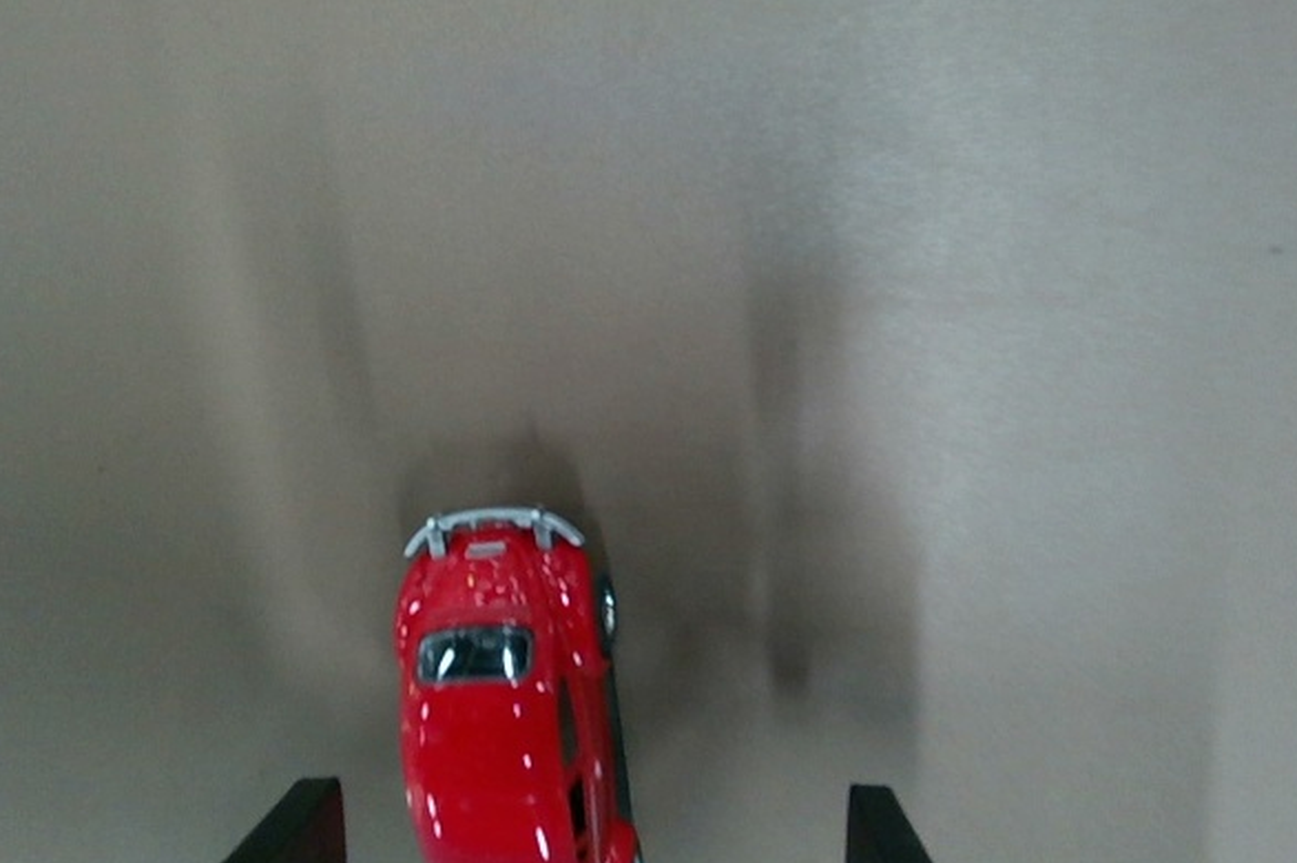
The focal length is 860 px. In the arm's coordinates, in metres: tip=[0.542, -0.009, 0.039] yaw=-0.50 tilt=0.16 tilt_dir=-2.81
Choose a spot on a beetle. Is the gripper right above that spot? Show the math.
Beetle: at (514, 742)
Going straight down, the gripper lands at: (633, 702)
Gap right in the picture ≈ -0.018 m
Gap up in the picture ≈ 0.008 m (measured parallel to the ground, though from here the point appears below the landing spot)
Picture right, in the arm's axes = (cos(yaw), sin(yaw)) = (cos(-0.50), sin(-0.50)) = (0.878, -0.479)
Picture up, in the arm's axes = (-sin(yaw), cos(yaw)) = (0.479, 0.878)
Move = gap right * picture right + gap up * picture up = -0.018 * (0.878, -0.479) + 0.008 * (0.479, 0.878) = (-0.012, 0.016) m
New position = tip + move = (0.542, -0.009) + (-0.012, 0.016) = (0.530, 0.007) m
Length of the move = sqrt((-0.012)^2 + 0.016^2) = 0.02000 m
Lined up (within 0.02 m)? 0.02000 >= 0.02, so no
